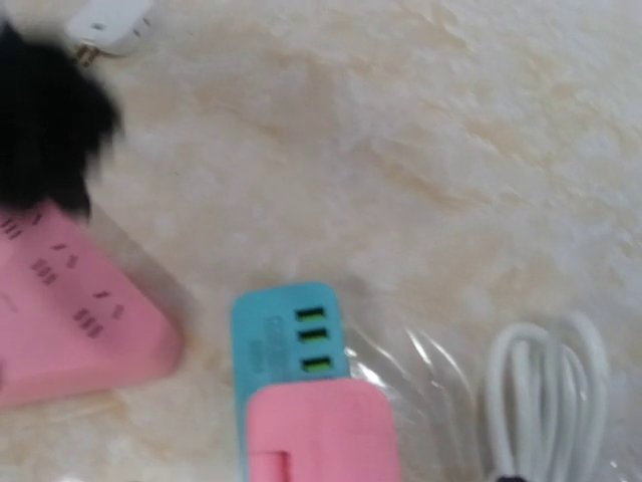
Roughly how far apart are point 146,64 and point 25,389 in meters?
0.235

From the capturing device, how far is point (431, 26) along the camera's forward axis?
1.066 ft

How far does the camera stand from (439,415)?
22.1 cm

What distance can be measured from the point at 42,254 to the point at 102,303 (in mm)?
50

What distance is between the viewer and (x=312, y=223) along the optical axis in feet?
0.893

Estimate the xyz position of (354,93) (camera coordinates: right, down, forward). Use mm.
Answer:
(24, -90, 307)

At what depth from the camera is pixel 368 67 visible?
31.5cm

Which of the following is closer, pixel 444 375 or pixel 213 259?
pixel 444 375

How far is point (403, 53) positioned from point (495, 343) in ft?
0.664

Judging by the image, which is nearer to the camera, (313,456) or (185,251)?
(313,456)

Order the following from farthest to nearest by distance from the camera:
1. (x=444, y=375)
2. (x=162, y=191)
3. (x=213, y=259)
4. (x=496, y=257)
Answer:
(x=162, y=191)
(x=213, y=259)
(x=496, y=257)
(x=444, y=375)

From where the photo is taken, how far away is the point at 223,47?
0.342 meters

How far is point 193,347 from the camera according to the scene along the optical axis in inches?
9.88

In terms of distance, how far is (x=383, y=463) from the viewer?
173 mm

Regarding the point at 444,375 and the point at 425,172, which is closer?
the point at 444,375

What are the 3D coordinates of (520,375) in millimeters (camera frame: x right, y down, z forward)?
(80, 52, 189)

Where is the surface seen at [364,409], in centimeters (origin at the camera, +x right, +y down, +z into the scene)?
(1.8, 6.1, 18.2)

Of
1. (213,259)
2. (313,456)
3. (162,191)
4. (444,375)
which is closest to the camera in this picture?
(313,456)

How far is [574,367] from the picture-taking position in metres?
0.221

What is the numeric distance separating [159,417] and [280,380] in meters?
0.074

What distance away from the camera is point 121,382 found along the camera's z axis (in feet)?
0.759

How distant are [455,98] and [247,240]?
150mm
